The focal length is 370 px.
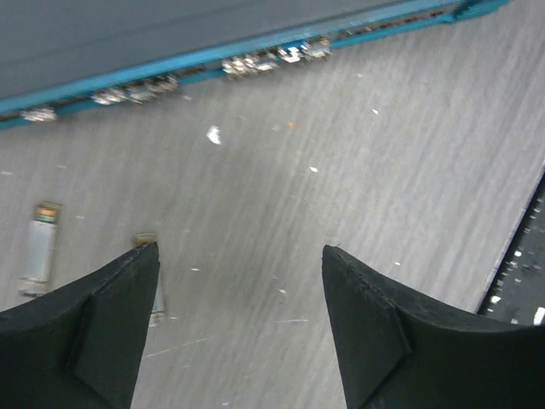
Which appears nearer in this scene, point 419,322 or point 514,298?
point 419,322

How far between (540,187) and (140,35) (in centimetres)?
24.1

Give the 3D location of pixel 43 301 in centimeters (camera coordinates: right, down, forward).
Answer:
(-5.4, 2.3, 8.3)

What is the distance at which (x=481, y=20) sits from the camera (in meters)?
0.220

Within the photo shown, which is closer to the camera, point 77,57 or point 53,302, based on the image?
point 53,302

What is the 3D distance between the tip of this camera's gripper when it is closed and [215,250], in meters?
0.079

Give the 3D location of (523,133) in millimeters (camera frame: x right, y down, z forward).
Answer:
(148, -42, 228)

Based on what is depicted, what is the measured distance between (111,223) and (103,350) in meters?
0.143

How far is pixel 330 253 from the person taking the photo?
13.9cm

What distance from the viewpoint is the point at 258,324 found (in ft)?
0.755

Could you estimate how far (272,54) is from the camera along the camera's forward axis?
0.185 m

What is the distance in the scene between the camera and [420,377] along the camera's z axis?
0.228 ft

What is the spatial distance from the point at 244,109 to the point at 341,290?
13.3cm

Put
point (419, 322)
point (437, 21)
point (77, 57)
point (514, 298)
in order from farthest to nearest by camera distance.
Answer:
point (514, 298), point (437, 21), point (77, 57), point (419, 322)

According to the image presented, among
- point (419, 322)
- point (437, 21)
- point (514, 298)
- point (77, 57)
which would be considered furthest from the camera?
point (514, 298)

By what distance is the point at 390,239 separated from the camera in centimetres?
23.0

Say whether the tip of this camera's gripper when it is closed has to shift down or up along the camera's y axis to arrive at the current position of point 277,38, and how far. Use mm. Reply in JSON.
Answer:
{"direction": "up", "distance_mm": 96}

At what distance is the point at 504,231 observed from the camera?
233 millimetres

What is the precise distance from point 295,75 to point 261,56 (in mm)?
39

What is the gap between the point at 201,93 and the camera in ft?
0.705

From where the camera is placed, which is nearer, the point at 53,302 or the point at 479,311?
the point at 53,302

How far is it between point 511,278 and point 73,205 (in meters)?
0.273

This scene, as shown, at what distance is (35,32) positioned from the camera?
6.53 inches

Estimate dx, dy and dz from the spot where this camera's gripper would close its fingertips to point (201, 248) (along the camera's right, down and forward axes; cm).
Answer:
(-3.0, 0.8, 7.5)

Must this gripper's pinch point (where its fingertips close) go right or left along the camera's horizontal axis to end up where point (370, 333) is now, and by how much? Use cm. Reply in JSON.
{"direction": "right", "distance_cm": 3.9}

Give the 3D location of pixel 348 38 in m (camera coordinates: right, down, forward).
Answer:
(0.043, -0.093, 0.211)
